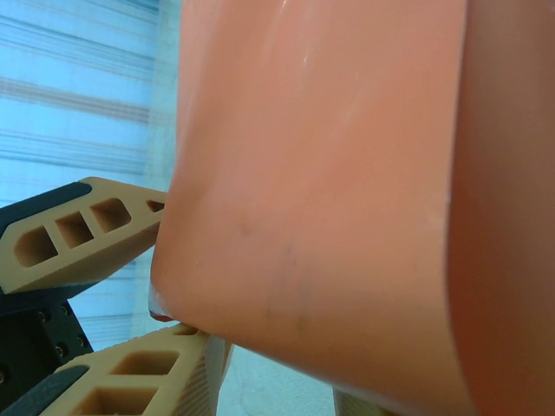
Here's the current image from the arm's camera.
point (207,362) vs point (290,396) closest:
point (207,362)
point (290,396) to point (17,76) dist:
68.1 cm
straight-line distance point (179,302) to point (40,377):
8.0 cm
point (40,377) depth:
12.2 cm
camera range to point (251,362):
22.8 cm
